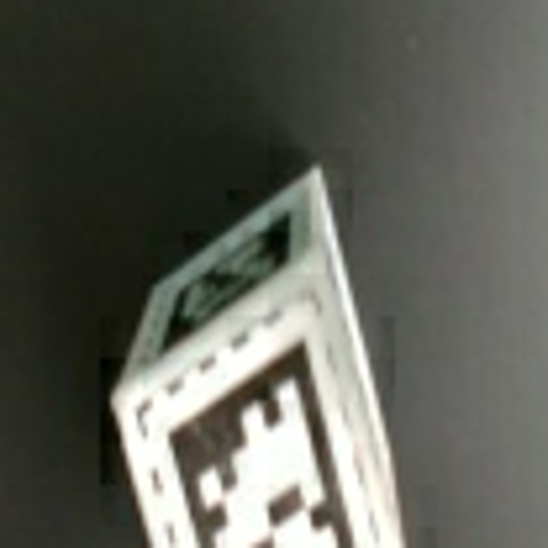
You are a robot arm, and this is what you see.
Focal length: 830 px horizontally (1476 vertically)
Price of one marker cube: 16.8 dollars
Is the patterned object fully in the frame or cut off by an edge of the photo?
Cut off by the bottom edge
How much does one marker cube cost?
16.8 dollars
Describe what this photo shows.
A white box-shaped object with black, pixelated marker patterns on its faces sits at an angle, running out of the bottom of the frame. Around it is a plain dark grey background, and the image is rather blurry.
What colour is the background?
The background is dark grey.
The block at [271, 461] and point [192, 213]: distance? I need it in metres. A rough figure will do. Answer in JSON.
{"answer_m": 0.03}
